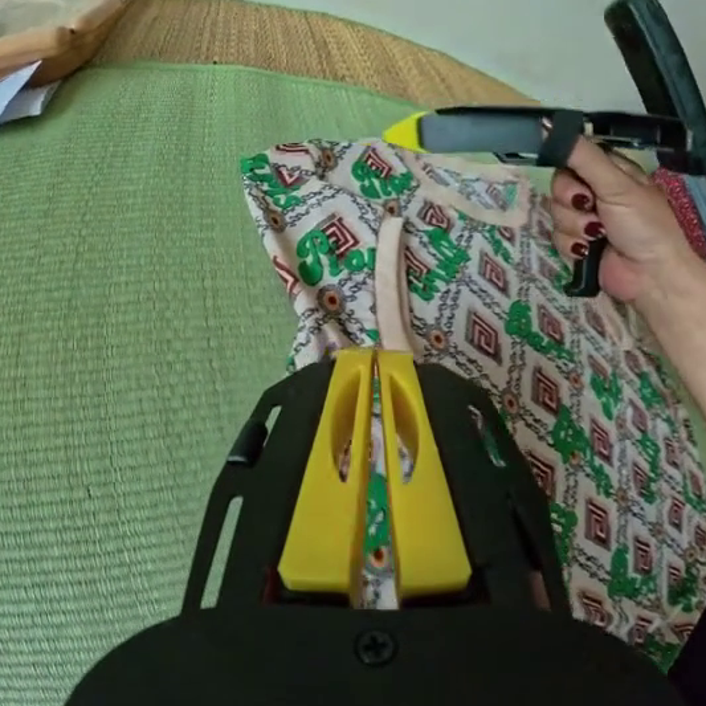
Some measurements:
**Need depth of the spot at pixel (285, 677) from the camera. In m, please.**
Maybe 0.041m.

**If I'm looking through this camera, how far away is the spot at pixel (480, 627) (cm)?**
4.6cm from the camera.

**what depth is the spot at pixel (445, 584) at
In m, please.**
0.059m or so.

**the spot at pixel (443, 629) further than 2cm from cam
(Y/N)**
Y.

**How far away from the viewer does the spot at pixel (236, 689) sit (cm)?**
It's roughly 3.9cm from the lens.

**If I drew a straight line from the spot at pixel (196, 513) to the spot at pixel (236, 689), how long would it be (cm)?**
I get 16.7cm.

